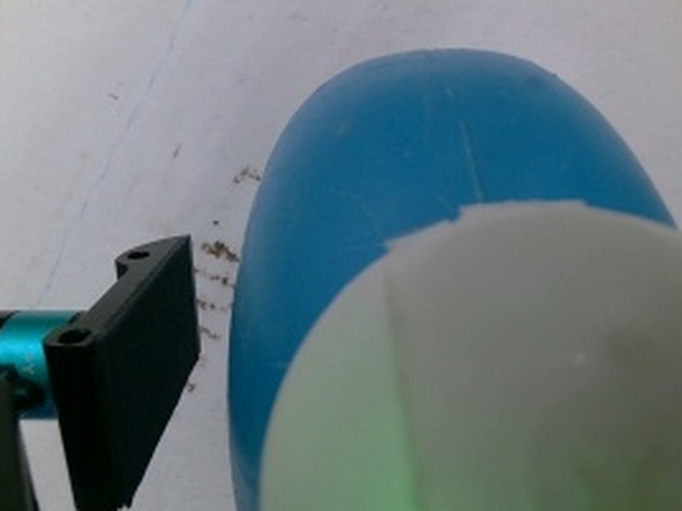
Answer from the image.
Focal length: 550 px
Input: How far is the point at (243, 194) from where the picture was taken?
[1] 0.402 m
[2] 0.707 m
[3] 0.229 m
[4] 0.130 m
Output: 3
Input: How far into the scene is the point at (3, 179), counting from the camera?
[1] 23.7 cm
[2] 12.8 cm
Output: 1
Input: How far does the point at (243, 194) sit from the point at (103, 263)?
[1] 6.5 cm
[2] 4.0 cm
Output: 1
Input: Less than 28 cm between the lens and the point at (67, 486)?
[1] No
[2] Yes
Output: 2
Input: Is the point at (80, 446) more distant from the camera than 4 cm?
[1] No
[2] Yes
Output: 2
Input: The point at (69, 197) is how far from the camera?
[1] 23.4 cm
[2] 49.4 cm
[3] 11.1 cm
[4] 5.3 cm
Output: 1
